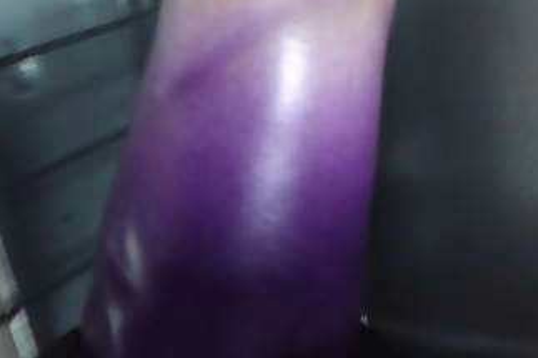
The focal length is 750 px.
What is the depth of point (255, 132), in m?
0.099
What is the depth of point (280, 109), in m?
0.099
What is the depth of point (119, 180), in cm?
10.9
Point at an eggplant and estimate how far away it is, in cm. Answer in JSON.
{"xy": [242, 275], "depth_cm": 9.8}
